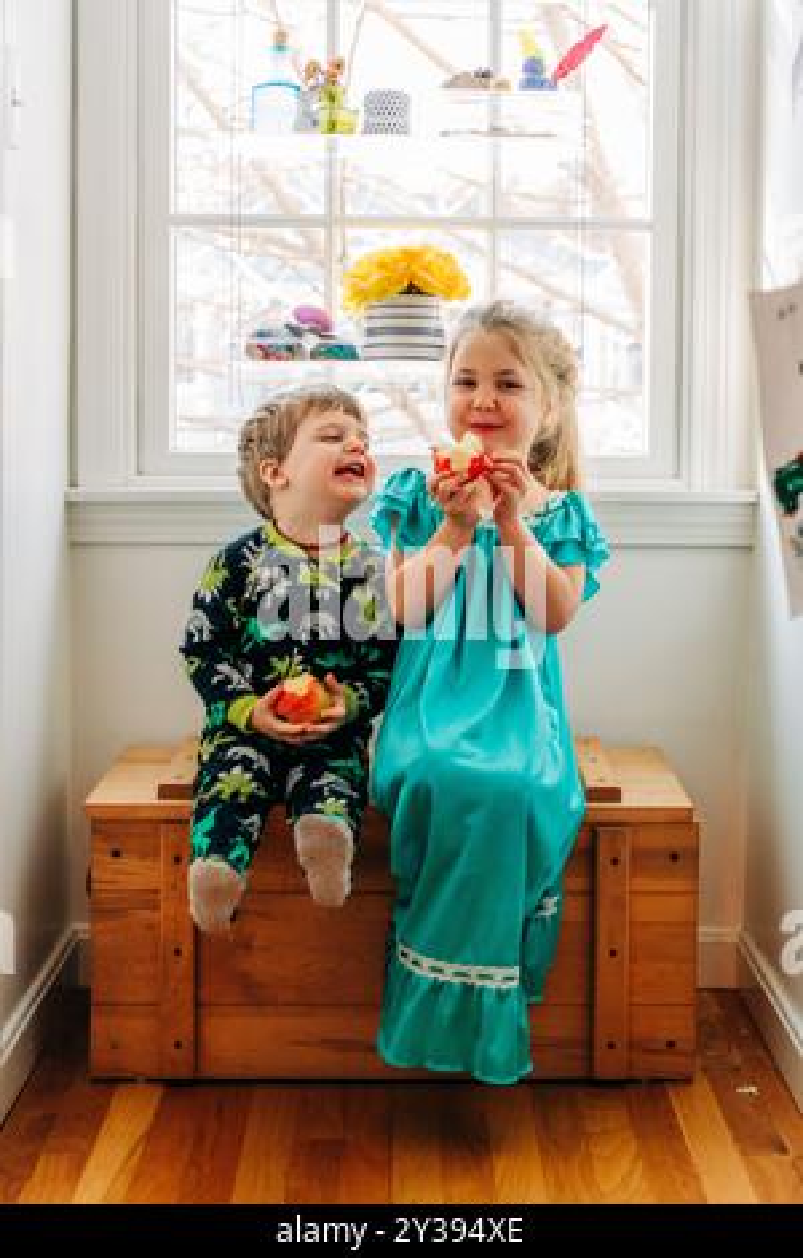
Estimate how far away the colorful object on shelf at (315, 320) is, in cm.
290.0
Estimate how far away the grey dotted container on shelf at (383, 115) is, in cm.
288.7
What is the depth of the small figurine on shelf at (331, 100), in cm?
288.1
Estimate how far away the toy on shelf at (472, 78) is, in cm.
288.1
